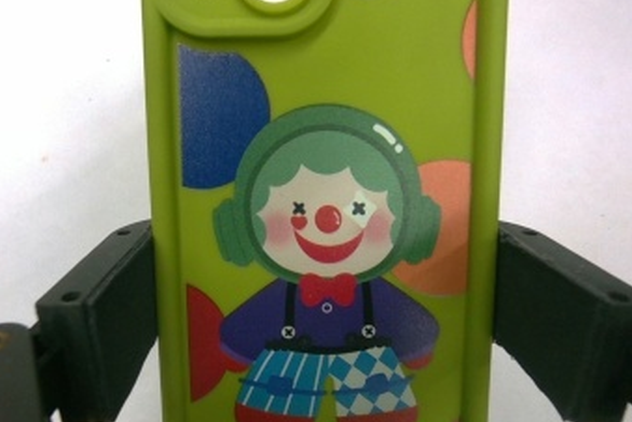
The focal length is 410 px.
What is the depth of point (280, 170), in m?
0.078
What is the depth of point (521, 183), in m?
0.178
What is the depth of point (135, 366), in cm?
7.5
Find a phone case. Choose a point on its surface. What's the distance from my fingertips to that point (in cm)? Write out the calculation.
Where the fingertips would meet: at (321, 239), depth ~ 11.4 cm
Phone case: at (323, 88), depth ~ 7.7 cm
Forward = object depth - fingertip depth = 7.7 - 11.4 = -3.7 cm
Right of the fingertips ~ -0.3 cm
Down from the fingertips ~ -3.1 cm
Straight-line distance = sqrt(forward**2 + right**2 + down**2) = sqrt((-3.7)**2 + (-0.3)**2 + (-3.1)**2) = 4.8 cm
